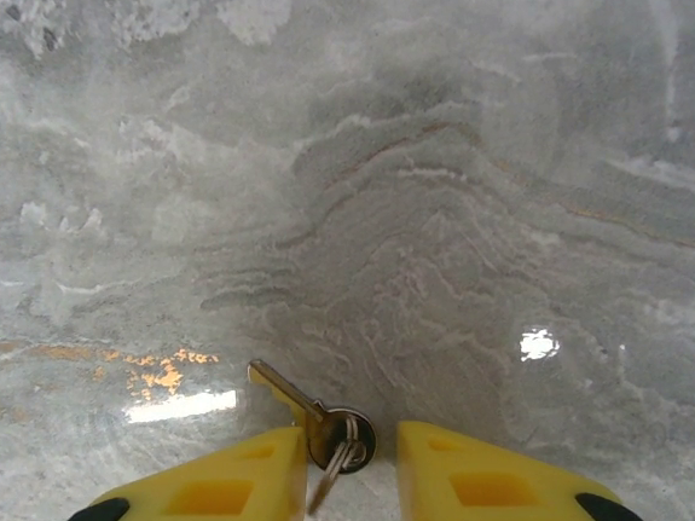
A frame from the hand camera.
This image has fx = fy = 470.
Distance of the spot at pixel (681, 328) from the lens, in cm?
Approximately 8.3 cm.
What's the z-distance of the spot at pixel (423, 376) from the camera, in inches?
Maybe 3.5 in.
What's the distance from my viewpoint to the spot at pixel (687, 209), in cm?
Estimated at 7.8 cm.
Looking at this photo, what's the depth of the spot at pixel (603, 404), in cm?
It's about 8.8 cm away.
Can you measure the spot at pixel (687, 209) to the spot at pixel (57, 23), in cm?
The distance is about 10.9 cm.
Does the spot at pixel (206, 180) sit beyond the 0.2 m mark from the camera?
No.
